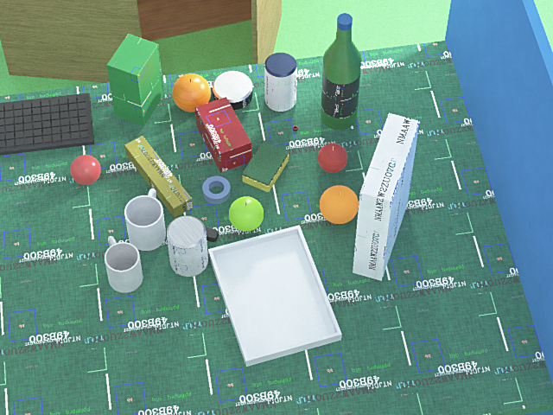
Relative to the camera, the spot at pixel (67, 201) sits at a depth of two hundred sixty-eight centimetres.
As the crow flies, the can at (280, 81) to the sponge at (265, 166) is eighteen centimetres.
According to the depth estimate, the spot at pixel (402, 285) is two hundred fifty-seven centimetres from the camera.
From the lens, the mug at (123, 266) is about two hundred fifty-nine centimetres away.
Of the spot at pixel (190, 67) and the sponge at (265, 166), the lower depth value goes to the sponge at (265, 166).
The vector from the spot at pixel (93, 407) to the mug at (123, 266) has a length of thirty centimetres.
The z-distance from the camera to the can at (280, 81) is two hundred seventy-two centimetres.
